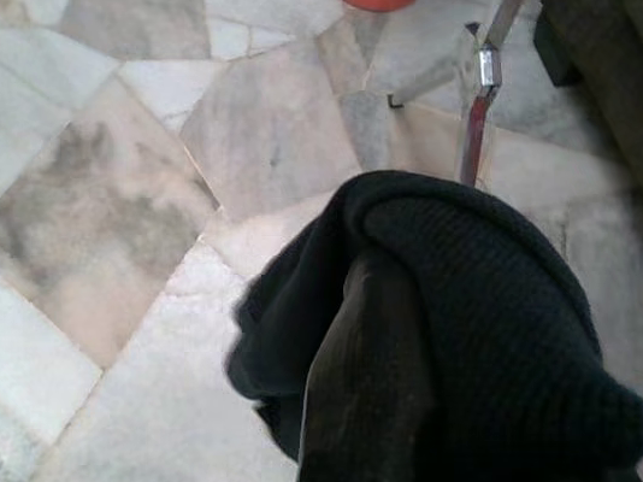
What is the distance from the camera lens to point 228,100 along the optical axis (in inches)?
34.33

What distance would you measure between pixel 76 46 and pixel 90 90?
4.36 inches

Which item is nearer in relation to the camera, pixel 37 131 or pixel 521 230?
pixel 521 230

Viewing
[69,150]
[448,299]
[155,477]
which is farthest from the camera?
[69,150]

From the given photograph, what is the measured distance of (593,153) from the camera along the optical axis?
2.787 feet

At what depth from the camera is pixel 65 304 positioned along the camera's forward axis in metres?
0.720

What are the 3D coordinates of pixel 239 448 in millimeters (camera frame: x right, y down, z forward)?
(-109, 277, 650)

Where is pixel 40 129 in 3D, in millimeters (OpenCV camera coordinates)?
(-471, -187, 840)

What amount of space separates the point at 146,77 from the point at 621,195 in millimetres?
859

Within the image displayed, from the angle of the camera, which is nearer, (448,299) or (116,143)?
(448,299)

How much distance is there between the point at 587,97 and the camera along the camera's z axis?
894mm

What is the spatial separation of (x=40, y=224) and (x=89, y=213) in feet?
0.243

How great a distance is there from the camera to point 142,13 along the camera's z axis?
948mm

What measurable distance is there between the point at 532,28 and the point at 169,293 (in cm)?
84.3

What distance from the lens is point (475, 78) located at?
0.499 m

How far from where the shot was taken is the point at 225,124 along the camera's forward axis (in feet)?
2.792

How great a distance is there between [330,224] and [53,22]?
1.060 meters

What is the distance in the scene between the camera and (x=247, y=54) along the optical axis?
914 mm

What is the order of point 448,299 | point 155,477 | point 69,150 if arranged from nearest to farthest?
1. point 448,299
2. point 155,477
3. point 69,150

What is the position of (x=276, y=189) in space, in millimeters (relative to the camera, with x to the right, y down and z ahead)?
(-72, -83, 802)

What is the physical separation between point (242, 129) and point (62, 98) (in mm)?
321

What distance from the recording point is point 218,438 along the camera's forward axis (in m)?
0.654

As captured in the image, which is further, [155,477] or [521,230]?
[155,477]
